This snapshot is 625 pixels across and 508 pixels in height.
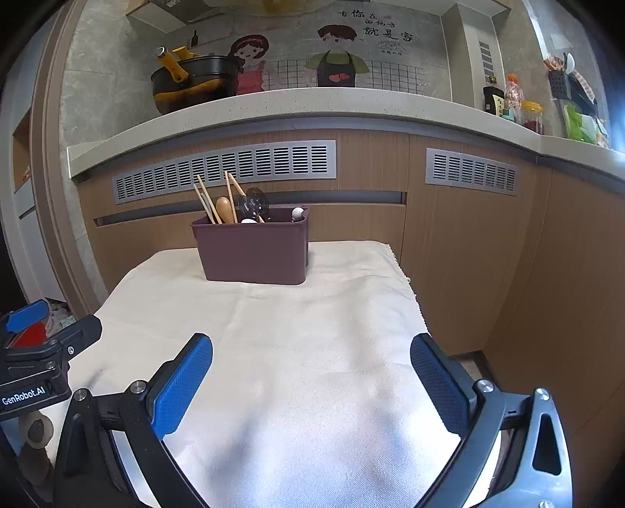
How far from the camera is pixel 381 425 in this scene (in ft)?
0.543

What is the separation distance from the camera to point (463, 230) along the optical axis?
0.496 metres

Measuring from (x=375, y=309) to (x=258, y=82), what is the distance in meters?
1.033

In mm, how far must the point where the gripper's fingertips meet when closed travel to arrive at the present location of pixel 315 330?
163

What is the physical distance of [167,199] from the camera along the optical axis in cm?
48.9

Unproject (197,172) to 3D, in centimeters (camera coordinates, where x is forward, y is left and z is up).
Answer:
(46.1, 25.1, 20.5)

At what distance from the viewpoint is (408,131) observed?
0.407m

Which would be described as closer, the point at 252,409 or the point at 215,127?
the point at 252,409

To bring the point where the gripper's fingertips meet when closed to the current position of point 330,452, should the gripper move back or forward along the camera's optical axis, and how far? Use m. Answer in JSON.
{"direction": "forward", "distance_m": 0.022}

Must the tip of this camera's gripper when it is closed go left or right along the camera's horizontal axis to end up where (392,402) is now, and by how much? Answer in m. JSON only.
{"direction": "right", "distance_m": 0.072}

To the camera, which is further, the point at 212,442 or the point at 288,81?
the point at 288,81

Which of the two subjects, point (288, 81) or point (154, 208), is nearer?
point (154, 208)

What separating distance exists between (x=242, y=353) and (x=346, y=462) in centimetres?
16.6

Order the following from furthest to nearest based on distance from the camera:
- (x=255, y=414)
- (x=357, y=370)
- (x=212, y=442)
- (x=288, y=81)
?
(x=288, y=81) > (x=357, y=370) > (x=255, y=414) > (x=212, y=442)

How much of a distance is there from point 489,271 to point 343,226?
44.6cm

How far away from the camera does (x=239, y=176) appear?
46.6cm

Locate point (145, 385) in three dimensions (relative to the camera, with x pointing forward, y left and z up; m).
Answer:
(0.064, 0.060, -0.044)

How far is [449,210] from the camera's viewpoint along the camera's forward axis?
0.477 metres

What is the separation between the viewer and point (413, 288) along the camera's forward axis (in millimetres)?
573

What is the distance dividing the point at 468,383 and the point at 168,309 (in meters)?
0.383

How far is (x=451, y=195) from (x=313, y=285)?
1.236ft

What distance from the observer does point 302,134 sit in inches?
16.72

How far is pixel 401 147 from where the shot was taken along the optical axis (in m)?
0.424

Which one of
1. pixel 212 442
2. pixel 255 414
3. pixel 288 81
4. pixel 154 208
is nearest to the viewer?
pixel 212 442

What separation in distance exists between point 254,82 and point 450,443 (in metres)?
1.210

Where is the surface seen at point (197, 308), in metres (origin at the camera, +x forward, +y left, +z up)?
(0.328, 0.171, -0.064)

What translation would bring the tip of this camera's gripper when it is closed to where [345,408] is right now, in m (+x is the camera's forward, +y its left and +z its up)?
(0.060, -0.030, -0.094)
